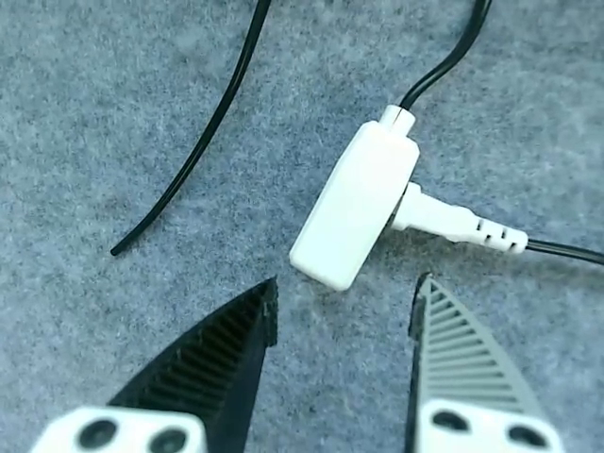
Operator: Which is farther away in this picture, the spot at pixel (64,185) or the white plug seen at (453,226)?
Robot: The spot at pixel (64,185) is farther.
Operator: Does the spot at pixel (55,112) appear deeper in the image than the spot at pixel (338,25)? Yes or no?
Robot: Yes.
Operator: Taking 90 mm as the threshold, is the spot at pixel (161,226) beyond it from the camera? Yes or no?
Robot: Yes.
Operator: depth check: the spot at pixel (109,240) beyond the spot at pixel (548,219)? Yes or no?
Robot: Yes.
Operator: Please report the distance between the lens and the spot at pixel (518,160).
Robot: 153 mm.
